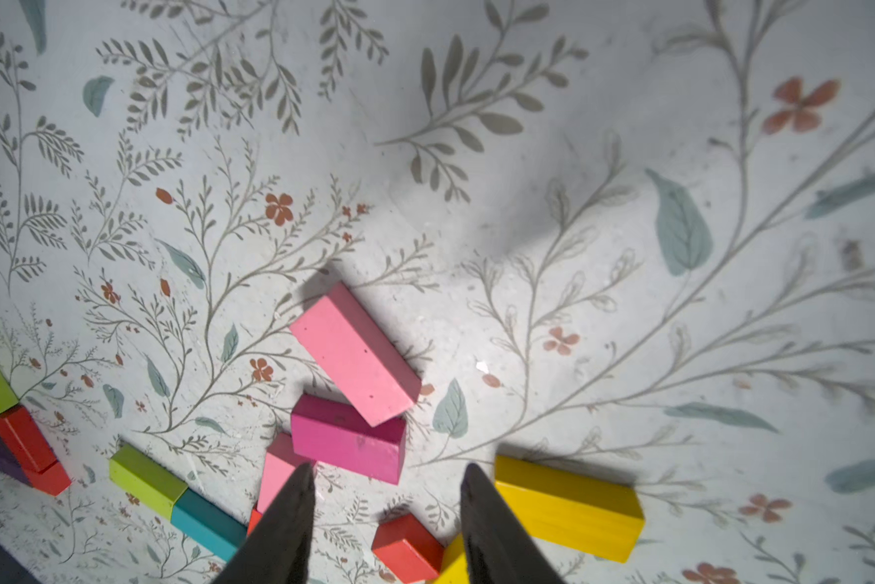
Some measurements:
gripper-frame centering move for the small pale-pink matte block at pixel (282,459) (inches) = 2.5 to the left and 3.2 down
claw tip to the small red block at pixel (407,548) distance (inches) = 5.2
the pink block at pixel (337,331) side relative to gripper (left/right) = left
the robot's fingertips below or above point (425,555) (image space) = above
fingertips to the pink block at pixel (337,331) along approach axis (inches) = 2.4
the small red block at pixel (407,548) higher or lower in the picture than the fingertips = lower
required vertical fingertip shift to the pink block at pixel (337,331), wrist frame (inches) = 0.3 up
